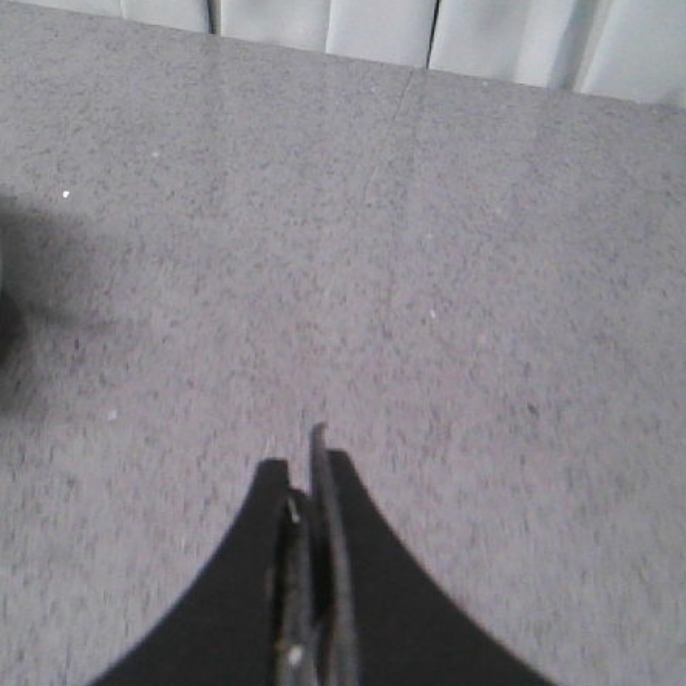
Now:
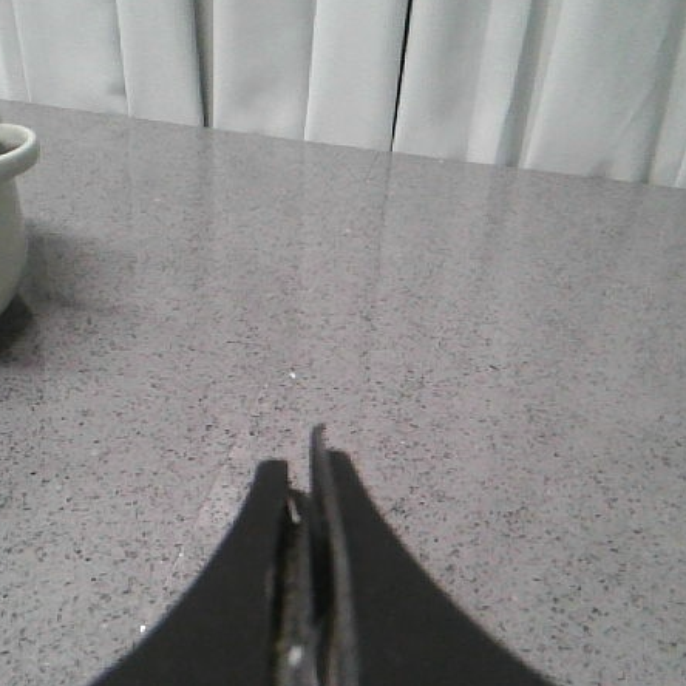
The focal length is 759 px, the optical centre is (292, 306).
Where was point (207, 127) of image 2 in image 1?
[214, 35]
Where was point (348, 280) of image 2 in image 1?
[369, 275]
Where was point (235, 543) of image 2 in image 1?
on the gripper
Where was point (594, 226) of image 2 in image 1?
[657, 184]
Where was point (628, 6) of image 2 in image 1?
out of view
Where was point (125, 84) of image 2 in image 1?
out of view
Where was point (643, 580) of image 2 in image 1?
out of view
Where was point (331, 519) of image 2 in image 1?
on the gripper
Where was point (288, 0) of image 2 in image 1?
out of view
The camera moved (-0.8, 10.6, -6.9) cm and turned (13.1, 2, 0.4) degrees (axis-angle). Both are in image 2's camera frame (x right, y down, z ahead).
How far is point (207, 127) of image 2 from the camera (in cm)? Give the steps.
In image 1: (214, 35)
Lens distortion: small
Corrected for the turn = (214, 35) rotated by (-13.1, -2, -0.4) degrees = (191, 219)
Shift in y = 219 - 127 = 92 px
Pixels from centre = 219 - 306 = -87 px
Depth = (focal length · move down - pixels from centre · move ahead) / shift = (759 · 10.6 - (-87) · (-6.9)) / 92 = (8045.4 - 600.3) / 92 = 7445.1 / 92 = 80.9 cm
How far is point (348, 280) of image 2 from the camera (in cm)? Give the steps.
In image 1: (369, 275)
Lens distortion: small
Corrected for the turn = (369, 275) rotated by (-13.1, -2, -0.4) degrees = (344, 450)
Shift in y = 450 - 280 = 170 px
Pixels from centre = 450 - 306 = 144 px
Depth = (focal length · move down - pixels from centre · move ahead) / shift = (759 · 10.6 - 144 · (-6.9)) / 170 = (8045.4 - (-993.6)) / 170 = 9039 / 170 = 53.2 cm
